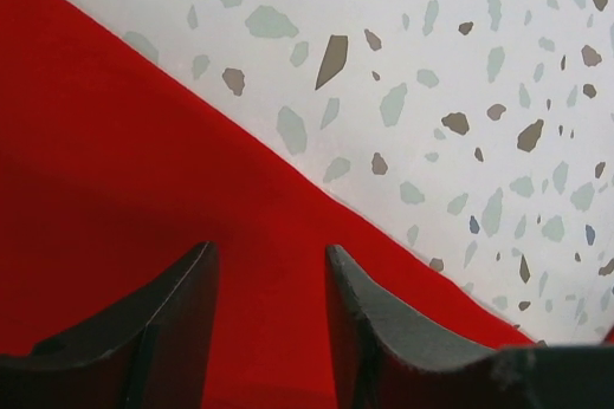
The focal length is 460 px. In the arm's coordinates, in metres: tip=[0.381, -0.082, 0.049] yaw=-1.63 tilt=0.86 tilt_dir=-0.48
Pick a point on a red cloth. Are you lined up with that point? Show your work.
Red cloth: pixel (86, 197)
Going straight down, the gripper lands at: (233, 233)
Gap right in the image ≈ -0.052 m
Gap up in the image ≈ 0.016 m
Image right, in the arm's axes = (cos(yaw), sin(yaw)) = (cos(-1.63), sin(-1.63)) = (-0.059, -0.998)
Image up, in the arm's axes = (-sin(yaw), cos(yaw)) = (0.998, -0.059)
Move = gap right × image right + gap up × image up = -0.052 × (-0.059, -0.998) + 0.016 × (0.998, -0.059) = (0.019, 0.051) m
Target = tip + move = (0.381, -0.082) + (0.019, 0.051) = (0.400, -0.031) m
Distance to move = √(0.019² + 0.051²) = 0.054 m
Lined up (within 0.02 m)? 0.054 ≥ 0.02, so no
